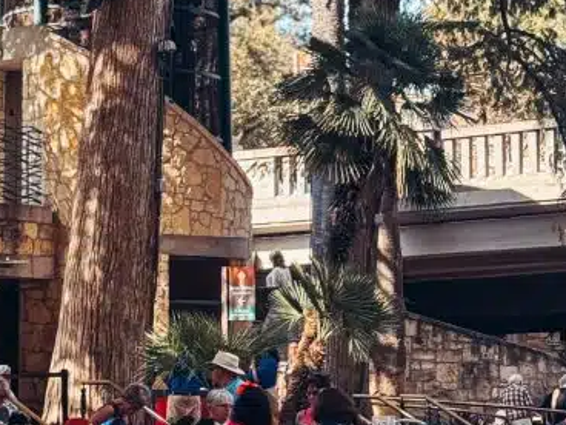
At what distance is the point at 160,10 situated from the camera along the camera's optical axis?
2001 cm

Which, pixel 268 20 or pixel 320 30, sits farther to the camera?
pixel 268 20

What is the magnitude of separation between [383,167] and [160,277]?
5370 mm

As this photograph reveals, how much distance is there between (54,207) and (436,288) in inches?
622

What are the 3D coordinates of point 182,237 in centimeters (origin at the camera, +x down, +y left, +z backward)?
(37, 147, -2917)

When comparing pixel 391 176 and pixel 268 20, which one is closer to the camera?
pixel 391 176

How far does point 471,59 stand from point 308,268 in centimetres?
666

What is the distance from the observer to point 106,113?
768 inches

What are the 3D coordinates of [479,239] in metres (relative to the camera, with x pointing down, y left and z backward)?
(0.48, -3.44, -35.19)

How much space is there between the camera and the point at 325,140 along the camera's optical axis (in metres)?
24.2

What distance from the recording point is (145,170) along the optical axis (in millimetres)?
19476

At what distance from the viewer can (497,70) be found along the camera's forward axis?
29125 mm

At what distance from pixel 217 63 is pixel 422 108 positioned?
25.0 ft

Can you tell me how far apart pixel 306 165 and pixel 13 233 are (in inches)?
204

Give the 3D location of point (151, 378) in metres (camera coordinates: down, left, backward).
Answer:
(1.65, 1.31, -19.83)

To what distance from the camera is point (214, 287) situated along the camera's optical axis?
105 ft

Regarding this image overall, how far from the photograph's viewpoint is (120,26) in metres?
19.8

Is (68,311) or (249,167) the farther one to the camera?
(249,167)

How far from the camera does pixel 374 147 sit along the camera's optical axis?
24120 mm

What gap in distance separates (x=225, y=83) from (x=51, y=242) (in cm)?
465

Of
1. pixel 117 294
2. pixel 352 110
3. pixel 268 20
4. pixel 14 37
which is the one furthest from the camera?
pixel 268 20

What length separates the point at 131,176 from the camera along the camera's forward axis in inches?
760

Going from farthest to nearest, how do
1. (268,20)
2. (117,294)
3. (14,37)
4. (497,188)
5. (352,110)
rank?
1. (268,20)
2. (497,188)
3. (14,37)
4. (352,110)
5. (117,294)
